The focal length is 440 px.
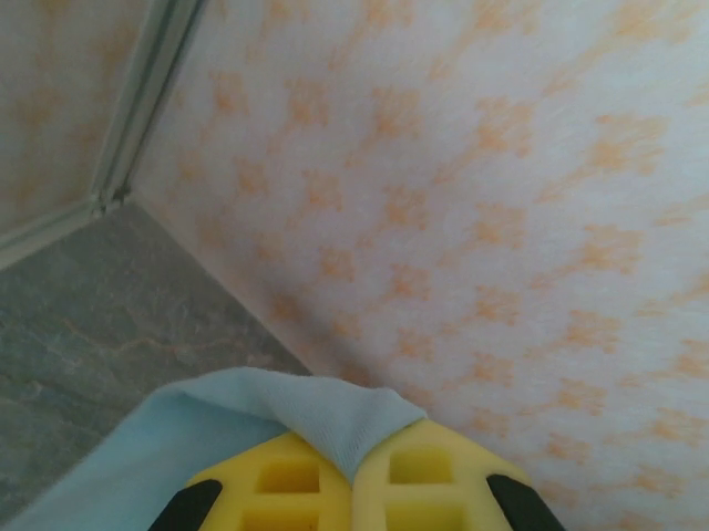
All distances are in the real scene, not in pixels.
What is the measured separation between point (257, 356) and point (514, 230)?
370mm

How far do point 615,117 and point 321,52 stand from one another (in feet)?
0.831

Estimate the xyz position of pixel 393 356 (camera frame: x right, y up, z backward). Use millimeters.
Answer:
(58, -118, -569)

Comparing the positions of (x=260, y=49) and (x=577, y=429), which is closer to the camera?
(x=260, y=49)

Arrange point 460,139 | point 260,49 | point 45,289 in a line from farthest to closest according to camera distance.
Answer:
point 45,289, point 260,49, point 460,139

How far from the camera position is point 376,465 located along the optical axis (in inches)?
2.60

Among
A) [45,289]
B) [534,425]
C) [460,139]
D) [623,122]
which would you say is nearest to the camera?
[623,122]

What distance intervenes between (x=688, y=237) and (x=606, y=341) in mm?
128

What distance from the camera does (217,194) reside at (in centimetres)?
54.9

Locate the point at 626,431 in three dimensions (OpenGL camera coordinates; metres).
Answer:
(0.307, -0.183, -0.477)

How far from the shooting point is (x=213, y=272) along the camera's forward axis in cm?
61.1

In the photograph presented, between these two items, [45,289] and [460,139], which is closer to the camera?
[460,139]

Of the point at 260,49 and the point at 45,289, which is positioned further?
the point at 45,289

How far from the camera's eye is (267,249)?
563 mm

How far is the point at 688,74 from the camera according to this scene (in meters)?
0.299

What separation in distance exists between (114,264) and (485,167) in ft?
1.461

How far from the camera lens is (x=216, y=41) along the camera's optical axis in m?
0.439

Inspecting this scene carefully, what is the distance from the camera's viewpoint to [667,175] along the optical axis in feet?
1.098

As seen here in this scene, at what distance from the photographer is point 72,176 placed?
1.748 feet

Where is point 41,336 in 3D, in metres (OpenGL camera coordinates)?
(-0.322, -0.074, -0.452)

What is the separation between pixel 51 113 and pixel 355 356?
44.3cm

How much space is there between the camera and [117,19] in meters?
0.386

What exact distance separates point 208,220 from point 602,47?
1.537 feet
